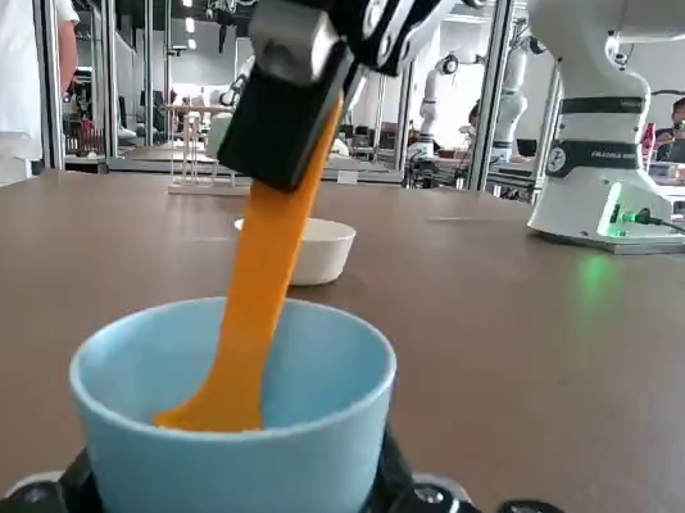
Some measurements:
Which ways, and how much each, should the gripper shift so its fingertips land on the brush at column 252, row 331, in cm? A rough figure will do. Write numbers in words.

zero centimetres right, four centimetres up, one centimetre back

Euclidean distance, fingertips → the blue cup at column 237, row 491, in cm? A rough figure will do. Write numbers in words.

seven centimetres

